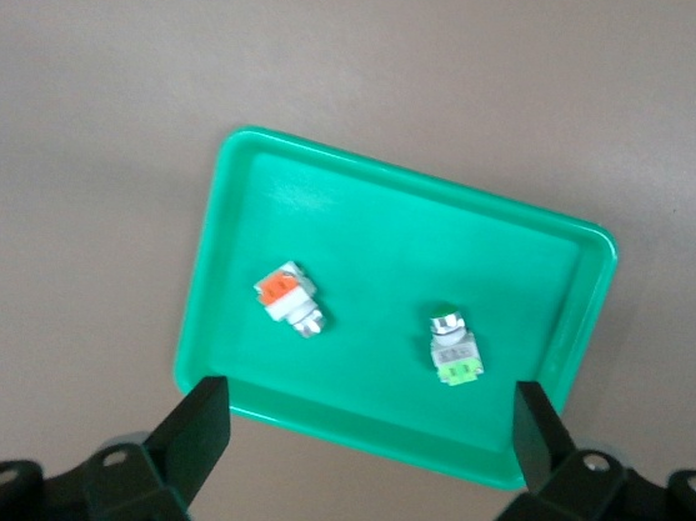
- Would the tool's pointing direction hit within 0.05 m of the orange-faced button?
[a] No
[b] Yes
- a
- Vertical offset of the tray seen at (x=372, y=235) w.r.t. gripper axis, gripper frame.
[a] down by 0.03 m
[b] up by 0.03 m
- b
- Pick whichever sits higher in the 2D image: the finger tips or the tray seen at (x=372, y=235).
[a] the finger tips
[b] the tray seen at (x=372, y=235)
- b
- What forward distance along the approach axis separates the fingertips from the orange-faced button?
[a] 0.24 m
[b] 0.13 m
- a
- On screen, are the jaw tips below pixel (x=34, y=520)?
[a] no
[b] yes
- a
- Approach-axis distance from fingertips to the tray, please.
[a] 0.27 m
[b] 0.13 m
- a
